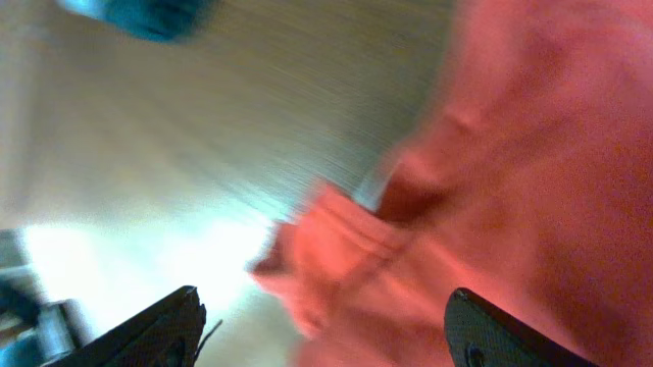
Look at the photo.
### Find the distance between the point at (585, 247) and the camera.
The z-distance from the camera to the point at (585, 247) is 5 in.

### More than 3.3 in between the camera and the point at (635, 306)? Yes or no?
Yes

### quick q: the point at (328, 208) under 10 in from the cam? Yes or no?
Yes

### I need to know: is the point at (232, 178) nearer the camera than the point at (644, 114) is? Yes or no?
No

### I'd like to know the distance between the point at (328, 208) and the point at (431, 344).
The distance of the point at (328, 208) from the point at (431, 344) is about 4 in.

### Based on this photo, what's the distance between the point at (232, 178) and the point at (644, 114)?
The straight-line distance between the point at (232, 178) and the point at (644, 114) is 9 in.

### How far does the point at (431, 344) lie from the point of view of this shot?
The picture puts the point at (431, 344) at a depth of 7 in.

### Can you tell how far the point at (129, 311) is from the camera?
Along the camera's viewing axis, the point at (129, 311) is 14 in out.

